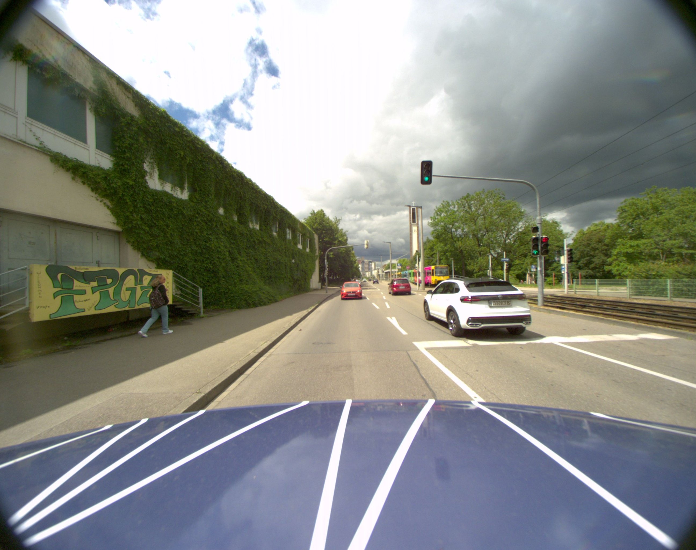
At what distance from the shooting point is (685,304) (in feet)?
37.7

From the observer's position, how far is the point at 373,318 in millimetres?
10692

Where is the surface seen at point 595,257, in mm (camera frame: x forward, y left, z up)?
(66861, -67244, 5451)

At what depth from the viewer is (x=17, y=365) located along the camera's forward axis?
15.8 feet

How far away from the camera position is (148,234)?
9.02 m

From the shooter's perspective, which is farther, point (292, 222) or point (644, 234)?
point (644, 234)

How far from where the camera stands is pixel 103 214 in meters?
7.71

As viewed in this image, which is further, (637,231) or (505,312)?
(637,231)

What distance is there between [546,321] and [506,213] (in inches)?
1906

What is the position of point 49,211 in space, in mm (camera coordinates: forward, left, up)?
(6395, 7847, 1738)

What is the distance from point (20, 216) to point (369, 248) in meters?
25.6

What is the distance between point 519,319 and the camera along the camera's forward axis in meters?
4.78

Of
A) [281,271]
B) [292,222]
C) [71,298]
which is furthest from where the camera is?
[292,222]

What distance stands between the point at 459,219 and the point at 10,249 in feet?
175

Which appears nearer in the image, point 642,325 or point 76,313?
point 76,313

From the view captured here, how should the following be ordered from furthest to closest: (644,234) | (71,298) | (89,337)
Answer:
(644,234) > (89,337) > (71,298)

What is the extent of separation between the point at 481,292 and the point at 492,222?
150 ft

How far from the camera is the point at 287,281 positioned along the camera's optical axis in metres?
23.0

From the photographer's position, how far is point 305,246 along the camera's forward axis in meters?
30.8

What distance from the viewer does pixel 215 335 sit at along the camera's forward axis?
7398mm

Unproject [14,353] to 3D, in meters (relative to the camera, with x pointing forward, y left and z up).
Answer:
(5.54, 7.60, -1.71)

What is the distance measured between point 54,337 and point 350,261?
5454 centimetres

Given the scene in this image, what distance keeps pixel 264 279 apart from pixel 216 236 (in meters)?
5.84
